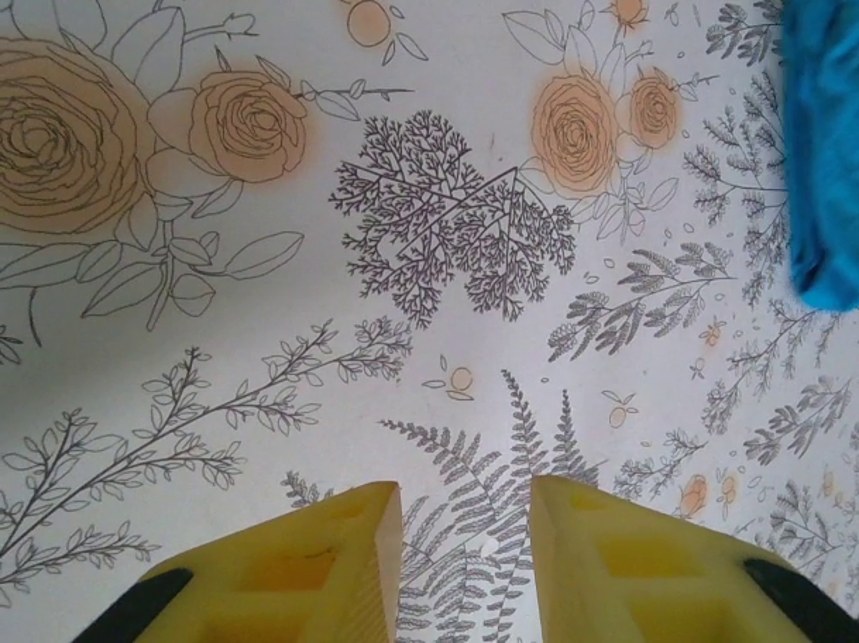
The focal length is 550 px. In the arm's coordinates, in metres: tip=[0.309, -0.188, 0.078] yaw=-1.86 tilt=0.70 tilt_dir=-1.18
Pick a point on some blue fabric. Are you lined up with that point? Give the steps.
Blue fabric: at (841, 43)
Where the gripper would land if lowered straight down: (336, 428)
Error right in the image ≈ 0.216 m
Error up in the image ≈ 0.138 m
Image right, in the arm's axes = (cos(yaw), sin(yaw)) = (cos(-1.86), sin(-1.86)) = (-0.285, -0.958)
Image up, in the arm's axes = (-sin(yaw), cos(yaw)) = (0.958, -0.285)
Move = error right * image right + error up * image up = 0.216 * (-0.285, -0.958) + 0.138 * (0.958, -0.285) = (0.071, -0.246) m
New position = tip + move = (0.309, -0.188) + (0.071, -0.246) = (0.380, -0.434) m
Distance to move = sqrt(0.071^2 + (-0.246)^2) = 0.256 m
Lined up (within 0.02 m)? 0.256 >= 0.02, so no
